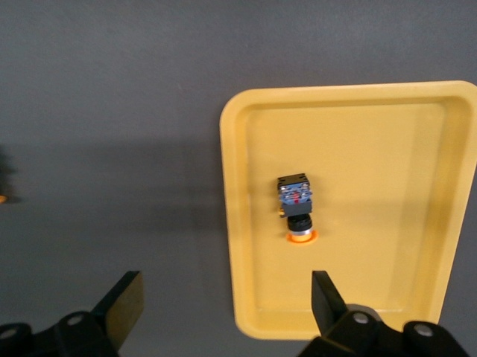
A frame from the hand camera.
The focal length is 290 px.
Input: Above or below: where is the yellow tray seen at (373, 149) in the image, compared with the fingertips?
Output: above
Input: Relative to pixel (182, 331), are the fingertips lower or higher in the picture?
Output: higher
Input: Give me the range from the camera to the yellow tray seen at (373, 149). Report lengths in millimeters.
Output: 324
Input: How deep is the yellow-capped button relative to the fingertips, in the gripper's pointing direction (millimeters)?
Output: 157
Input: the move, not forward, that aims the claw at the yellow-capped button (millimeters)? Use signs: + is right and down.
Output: (75, -14)
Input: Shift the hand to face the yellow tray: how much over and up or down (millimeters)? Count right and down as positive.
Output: (162, -75)
